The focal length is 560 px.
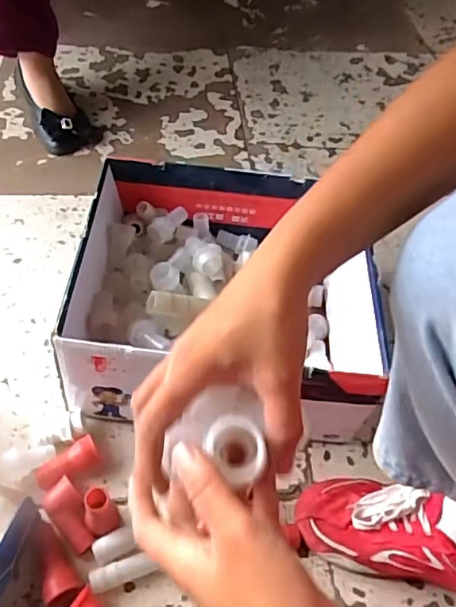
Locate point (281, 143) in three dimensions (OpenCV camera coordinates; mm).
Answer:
(103, -311, 1069)

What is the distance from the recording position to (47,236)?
0.871 m

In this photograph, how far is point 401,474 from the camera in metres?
0.492

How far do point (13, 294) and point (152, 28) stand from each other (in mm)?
875

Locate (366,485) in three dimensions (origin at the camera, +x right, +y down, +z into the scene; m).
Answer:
(0.154, 0.203, 0.676)

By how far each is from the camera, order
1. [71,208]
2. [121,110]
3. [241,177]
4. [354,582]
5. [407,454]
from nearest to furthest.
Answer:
[407,454] < [354,582] < [241,177] < [71,208] < [121,110]

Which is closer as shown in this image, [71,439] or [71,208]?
[71,439]

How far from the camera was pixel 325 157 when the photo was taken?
3.445ft

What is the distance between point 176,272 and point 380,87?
2.508 feet

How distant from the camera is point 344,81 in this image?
123.3 cm

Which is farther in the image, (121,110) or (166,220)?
(121,110)

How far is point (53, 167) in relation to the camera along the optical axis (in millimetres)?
973

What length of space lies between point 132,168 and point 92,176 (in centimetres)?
24.7

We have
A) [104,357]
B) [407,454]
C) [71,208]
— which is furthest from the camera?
[71,208]

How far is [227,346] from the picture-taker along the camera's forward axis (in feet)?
1.034

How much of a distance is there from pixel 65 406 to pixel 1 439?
0.082 m

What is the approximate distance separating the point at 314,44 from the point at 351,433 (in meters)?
0.990

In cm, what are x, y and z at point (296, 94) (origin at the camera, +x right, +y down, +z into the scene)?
(14.7, -45.0, 117.6)

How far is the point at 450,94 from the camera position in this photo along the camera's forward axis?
0.332 m

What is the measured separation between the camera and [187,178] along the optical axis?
2.486 ft

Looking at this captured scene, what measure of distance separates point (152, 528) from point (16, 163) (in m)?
0.818

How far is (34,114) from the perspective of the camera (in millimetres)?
999
